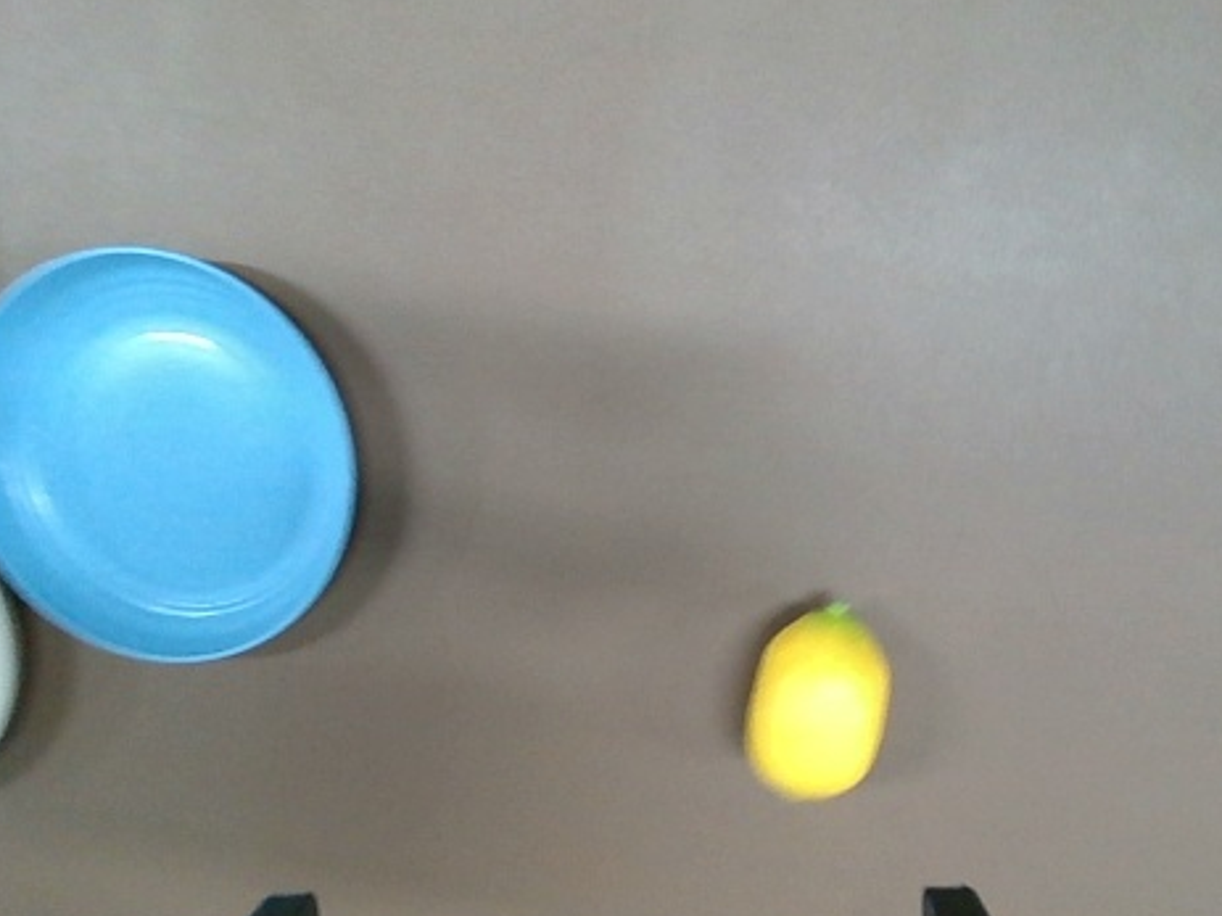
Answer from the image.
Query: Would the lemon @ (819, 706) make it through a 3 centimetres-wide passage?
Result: no
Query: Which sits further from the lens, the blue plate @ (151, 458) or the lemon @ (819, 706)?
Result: the blue plate
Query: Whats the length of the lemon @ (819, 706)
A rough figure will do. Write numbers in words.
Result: nine centimetres
